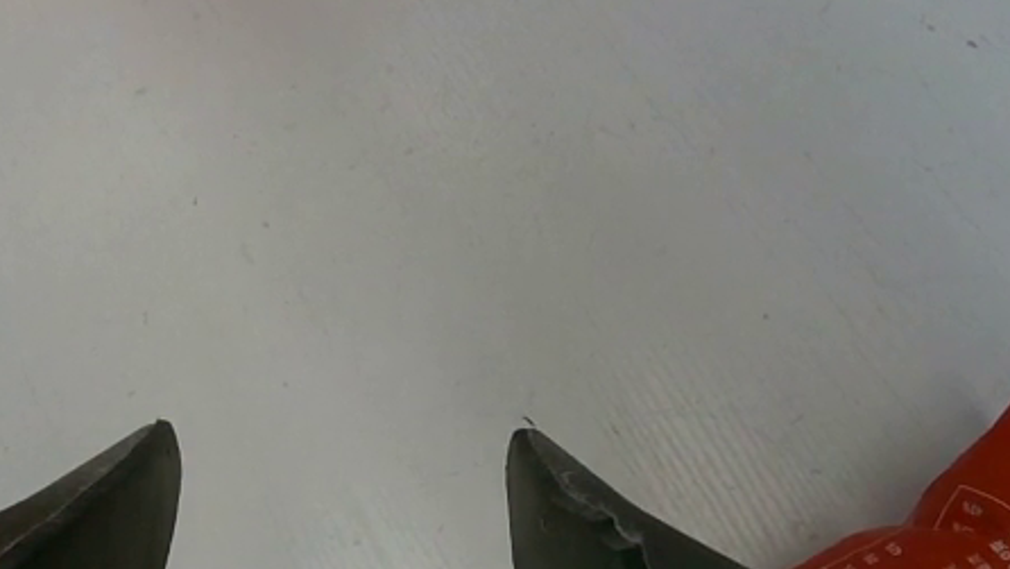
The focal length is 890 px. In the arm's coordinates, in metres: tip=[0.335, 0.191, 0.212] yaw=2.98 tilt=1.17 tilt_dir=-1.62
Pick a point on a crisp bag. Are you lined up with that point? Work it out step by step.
Crisp bag: pixel (999, 542)
Going straight down, the gripper lands at: (495, 529)
Error right in the image ≈ 0.138 m
Error up in the image ≈ -0.011 m
Image right, in the arm's axes = (cos(yaw), sin(yaw)) = (cos(2.98), sin(2.98)) = (-0.987, 0.161)
Image up, in the arm's axes = (-sin(yaw), cos(yaw)) = (-0.161, -0.987)
Move = error right * image right + error up * image up = 0.138 * (-0.987, 0.161) + (-0.011) * (-0.161, -0.987) = (-0.134, 0.033) m
Goal = tip + move = (0.335, 0.191) + (-0.134, 0.033) = (0.201, 0.224) m
Length of the move = sqrt((-0.134)^2 + 0.033^2) = 0.138 m
Lined up (within 0.02 m)? 0.138 >= 0.02, so no
